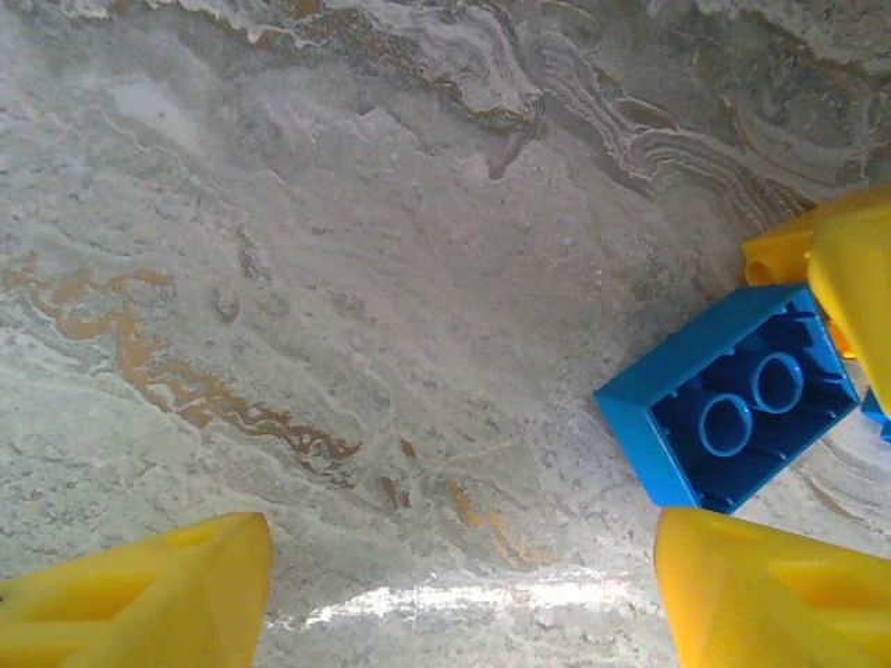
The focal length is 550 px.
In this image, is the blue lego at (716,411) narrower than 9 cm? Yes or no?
yes
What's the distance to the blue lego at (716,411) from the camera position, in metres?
0.119
